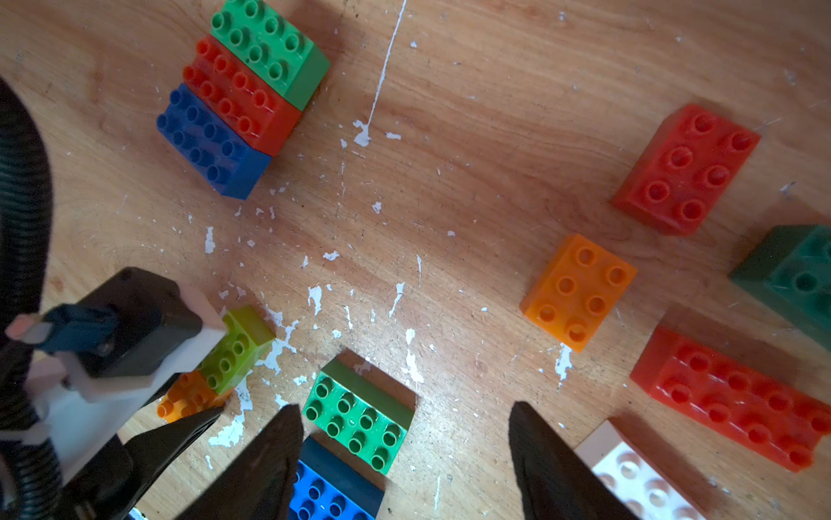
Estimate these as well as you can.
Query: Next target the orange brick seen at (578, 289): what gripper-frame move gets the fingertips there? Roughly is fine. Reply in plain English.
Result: Looks like 3in right, 0in up and 2in forward.
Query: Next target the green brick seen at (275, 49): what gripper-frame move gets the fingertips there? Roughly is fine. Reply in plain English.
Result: Looks like 3in left, 4in up and 5in forward.
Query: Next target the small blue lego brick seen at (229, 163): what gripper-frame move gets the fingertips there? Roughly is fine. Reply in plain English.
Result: Looks like 4in left, 2in up and 4in forward.
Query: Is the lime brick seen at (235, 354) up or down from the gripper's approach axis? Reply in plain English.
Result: Go down.
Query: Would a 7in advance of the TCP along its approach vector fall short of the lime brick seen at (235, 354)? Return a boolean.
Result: false
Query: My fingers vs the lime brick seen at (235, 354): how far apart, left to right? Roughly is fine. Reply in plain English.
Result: Close to 5in left.
